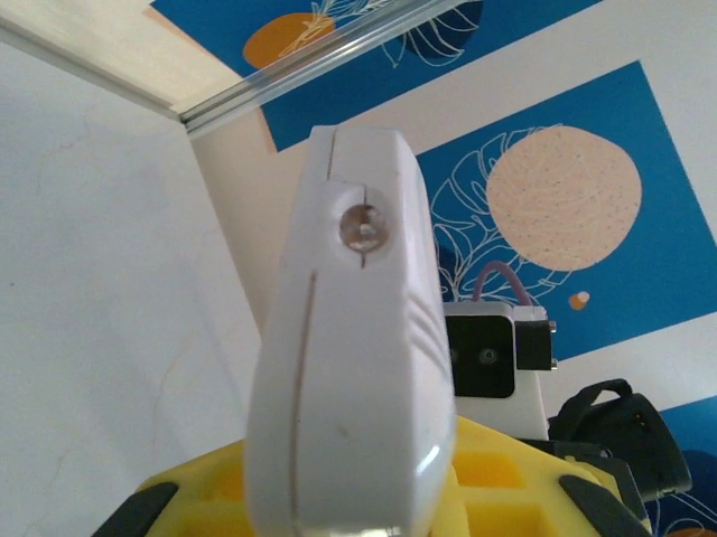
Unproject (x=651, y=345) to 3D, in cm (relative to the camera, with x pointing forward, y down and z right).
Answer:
(71.0, 12.6, 47.5)

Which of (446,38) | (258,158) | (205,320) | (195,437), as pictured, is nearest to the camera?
(195,437)

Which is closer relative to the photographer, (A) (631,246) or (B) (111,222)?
(B) (111,222)

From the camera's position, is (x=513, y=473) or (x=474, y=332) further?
(x=474, y=332)

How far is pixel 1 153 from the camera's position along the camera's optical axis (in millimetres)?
425

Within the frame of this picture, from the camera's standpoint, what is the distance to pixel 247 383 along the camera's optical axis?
26.80 inches

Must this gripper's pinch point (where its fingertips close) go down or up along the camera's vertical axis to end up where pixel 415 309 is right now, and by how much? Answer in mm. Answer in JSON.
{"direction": "up", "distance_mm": 30}

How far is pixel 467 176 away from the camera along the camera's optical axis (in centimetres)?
76.1

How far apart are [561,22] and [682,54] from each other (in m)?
0.190

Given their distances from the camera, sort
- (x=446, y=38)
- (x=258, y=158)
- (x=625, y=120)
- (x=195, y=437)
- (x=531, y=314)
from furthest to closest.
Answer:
(x=258, y=158) → (x=446, y=38) → (x=625, y=120) → (x=195, y=437) → (x=531, y=314)

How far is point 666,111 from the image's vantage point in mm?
693

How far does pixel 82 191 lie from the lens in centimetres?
50.6

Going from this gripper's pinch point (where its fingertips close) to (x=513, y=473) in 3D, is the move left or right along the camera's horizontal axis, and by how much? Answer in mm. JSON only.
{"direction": "right", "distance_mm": 21}

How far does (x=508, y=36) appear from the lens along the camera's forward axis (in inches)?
29.00

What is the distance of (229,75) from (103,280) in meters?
0.459

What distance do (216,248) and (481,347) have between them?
61.4 cm

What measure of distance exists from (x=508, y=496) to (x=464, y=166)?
2.462 ft

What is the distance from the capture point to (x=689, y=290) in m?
0.695

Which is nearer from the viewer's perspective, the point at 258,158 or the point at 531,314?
the point at 531,314

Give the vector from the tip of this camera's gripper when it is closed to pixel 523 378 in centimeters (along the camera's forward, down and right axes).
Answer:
(11.4, 1.8, 7.6)

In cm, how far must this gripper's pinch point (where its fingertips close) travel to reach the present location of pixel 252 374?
64.1

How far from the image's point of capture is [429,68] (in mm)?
767

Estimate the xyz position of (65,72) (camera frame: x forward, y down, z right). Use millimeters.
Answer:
(552, -248, -372)

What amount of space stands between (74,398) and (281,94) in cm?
62.7

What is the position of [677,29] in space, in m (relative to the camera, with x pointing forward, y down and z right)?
(0.685, -0.374, 0.498)

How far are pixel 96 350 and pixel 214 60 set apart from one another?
0.504 m

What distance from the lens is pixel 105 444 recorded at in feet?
1.362
